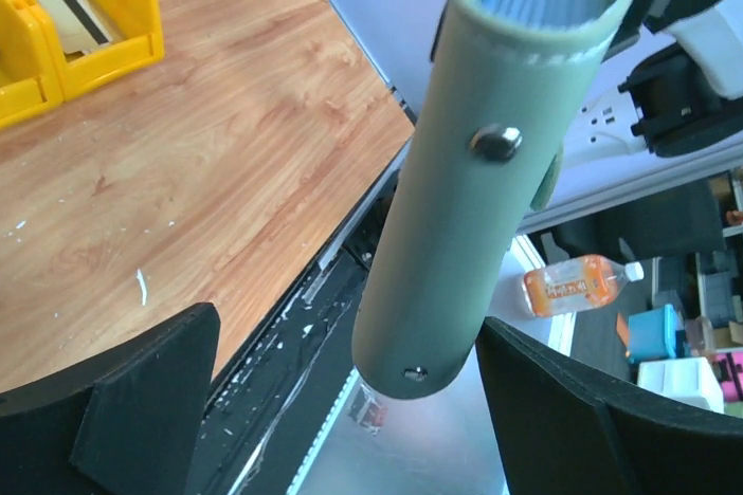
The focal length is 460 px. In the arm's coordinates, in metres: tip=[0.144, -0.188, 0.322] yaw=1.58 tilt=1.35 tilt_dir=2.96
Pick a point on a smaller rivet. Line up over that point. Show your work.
Smaller rivet: at (412, 372)
Spot straight below the gripper: (97, 392)
Offset right in the picture ~ -0.004 m
Offset up in the picture ~ -0.023 m (as if seen from straight overhead; perspective puts the point's pixel above the landing spot)
Picture right, in the arm's axes = (cos(yaw), sin(yaw)) = (cos(1.58), sin(1.58)) = (-0.009, 1.000)
Picture up, in the arm's axes = (-sin(yaw), cos(yaw)) = (-1.000, -0.009)
Move = offset right * picture right + offset up * picture up = -0.004 * (-0.009, 1.000) + (-0.023) * (-1.000, -0.009) = (0.023, -0.004) m
Goal = tip + move = (0.144, -0.188) + (0.023, -0.004) = (0.167, -0.192) m
Length of the move = sqrt(0.023**2 + (-0.004)**2) = 0.023 m
Lined up before moving (within 0.02 m)? 0.023 >= 0.02, so no
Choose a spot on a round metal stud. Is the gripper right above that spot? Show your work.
Round metal stud: at (494, 141)
Spot straight below the gripper: (97, 392)
Offset right in the picture ~ -0.035 m (as if seen from straight overhead; perspective puts the point's pixel right of the landing spot)
Offset up in the picture ~ 0.004 m
Picture right, in the arm's axes = (cos(yaw), sin(yaw)) = (cos(1.58), sin(1.58)) = (-0.009, 1.000)
Picture up, in the arm's axes = (-sin(yaw), cos(yaw)) = (-1.000, -0.009)
Move = offset right * picture right + offset up * picture up = -0.035 * (-0.009, 1.000) + 0.004 * (-1.000, -0.009) = (-0.004, -0.035) m
Goal = tip + move = (0.144, -0.188) + (-0.004, -0.035) = (0.140, -0.223) m
Length of the move = sqrt((-0.004)**2 + (-0.035)**2) = 0.035 m
Lined up (within 0.02 m)? 0.035 >= 0.02, so no
